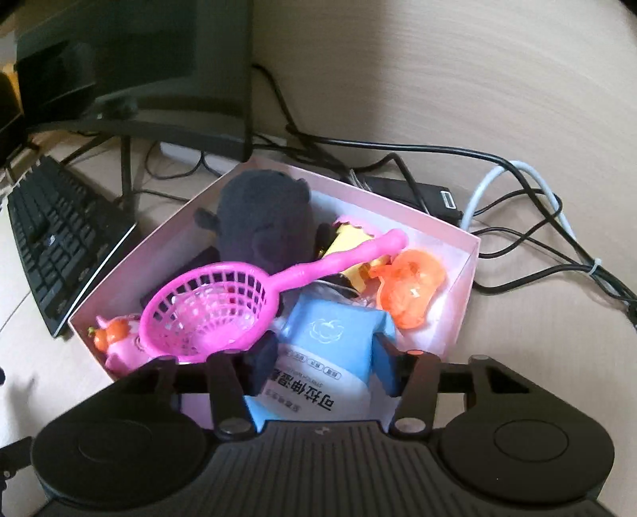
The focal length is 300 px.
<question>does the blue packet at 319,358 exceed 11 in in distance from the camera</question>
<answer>no</answer>
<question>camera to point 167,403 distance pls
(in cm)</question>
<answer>approx. 6.0 cm</answer>
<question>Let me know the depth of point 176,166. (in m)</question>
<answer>approx. 0.343 m</answer>
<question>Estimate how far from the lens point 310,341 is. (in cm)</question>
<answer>approx. 14.6 cm</answer>
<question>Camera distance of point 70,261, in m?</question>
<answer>approx. 0.193 m</answer>
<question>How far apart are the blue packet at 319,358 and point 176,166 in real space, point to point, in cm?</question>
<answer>approx. 33.7 cm</answer>
